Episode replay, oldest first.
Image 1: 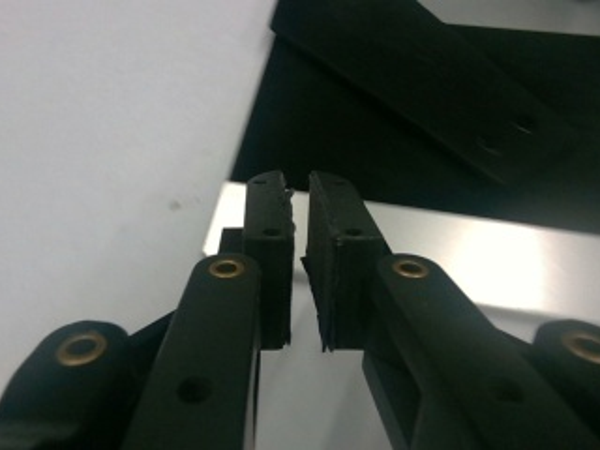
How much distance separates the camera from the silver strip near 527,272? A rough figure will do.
135 mm
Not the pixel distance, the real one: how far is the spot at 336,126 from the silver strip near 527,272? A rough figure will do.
85 mm
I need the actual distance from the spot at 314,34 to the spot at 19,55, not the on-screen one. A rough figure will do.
142 mm
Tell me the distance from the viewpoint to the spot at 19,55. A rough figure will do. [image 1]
187 mm
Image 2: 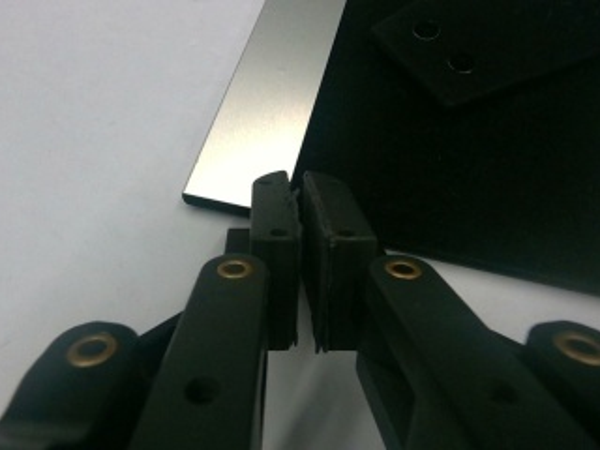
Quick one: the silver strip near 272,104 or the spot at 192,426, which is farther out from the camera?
The silver strip near 272,104
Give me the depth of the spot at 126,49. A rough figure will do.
146 mm
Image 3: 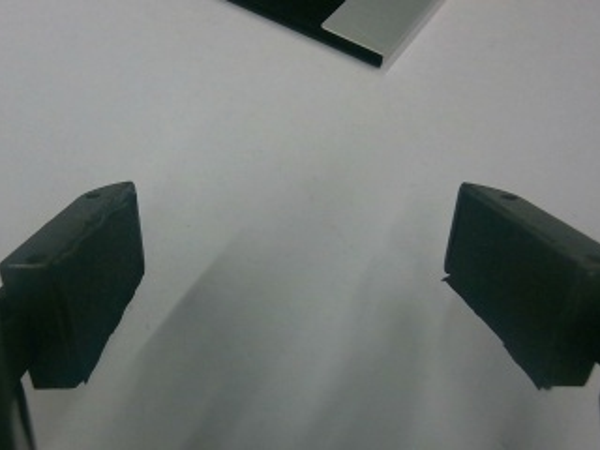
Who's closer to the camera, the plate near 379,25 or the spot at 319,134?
The spot at 319,134
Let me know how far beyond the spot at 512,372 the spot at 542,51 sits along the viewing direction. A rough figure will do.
63 mm
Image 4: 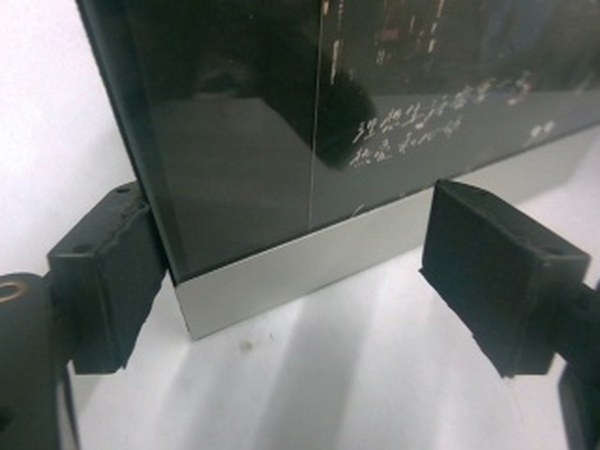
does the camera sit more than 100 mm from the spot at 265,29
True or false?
False
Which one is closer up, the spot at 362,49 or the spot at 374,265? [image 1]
The spot at 374,265
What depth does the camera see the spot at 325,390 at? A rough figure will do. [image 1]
115 mm
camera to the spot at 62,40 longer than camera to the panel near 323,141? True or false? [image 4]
True
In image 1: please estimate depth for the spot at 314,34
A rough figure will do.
187 mm
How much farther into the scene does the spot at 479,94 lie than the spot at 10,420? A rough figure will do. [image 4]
64 mm
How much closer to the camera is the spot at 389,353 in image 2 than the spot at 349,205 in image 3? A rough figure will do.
64 mm
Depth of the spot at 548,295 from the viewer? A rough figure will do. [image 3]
74 mm
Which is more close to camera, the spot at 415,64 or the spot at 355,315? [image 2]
The spot at 355,315
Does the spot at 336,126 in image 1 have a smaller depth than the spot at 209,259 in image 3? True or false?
False
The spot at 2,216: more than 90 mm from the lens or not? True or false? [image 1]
True
